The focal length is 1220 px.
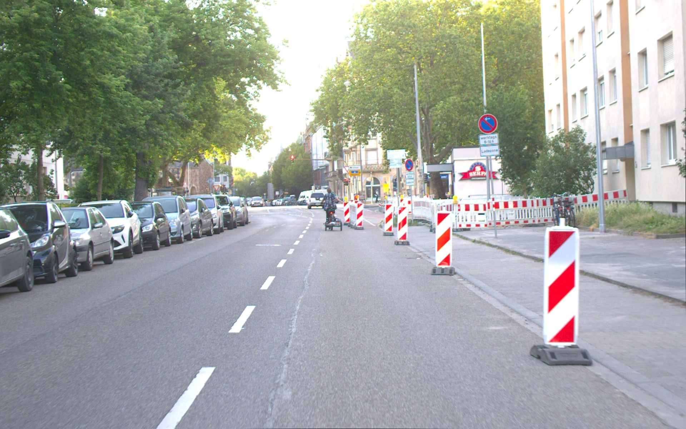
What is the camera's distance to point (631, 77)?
157 feet

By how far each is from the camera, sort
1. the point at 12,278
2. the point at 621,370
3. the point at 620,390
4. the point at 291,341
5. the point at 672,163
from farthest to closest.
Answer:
1. the point at 672,163
2. the point at 12,278
3. the point at 291,341
4. the point at 621,370
5. the point at 620,390

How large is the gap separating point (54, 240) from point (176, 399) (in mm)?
13911

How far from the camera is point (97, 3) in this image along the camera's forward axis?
38.4m

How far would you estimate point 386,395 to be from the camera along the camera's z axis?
9.51 metres

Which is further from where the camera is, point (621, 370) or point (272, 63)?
point (272, 63)

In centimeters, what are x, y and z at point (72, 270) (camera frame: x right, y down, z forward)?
(-507, 113, 2318)

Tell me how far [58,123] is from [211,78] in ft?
78.4

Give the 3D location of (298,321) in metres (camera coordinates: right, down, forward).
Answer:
(-0.52, 1.35, 15.01)

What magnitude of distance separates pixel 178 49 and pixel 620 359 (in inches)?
1711

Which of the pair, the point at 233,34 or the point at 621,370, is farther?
the point at 233,34

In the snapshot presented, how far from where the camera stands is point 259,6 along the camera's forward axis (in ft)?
217

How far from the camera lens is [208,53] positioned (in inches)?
2524

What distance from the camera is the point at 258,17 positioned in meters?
65.1

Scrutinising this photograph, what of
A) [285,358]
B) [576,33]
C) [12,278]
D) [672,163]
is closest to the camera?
[285,358]

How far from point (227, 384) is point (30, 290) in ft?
38.5

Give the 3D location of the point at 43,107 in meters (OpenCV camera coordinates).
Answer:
(-9.45, -3.26, 38.90)

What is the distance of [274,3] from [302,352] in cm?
5547

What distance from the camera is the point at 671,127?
4034cm

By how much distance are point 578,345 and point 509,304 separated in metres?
6.35

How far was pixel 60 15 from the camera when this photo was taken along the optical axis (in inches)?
1517

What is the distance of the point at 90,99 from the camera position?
3966cm
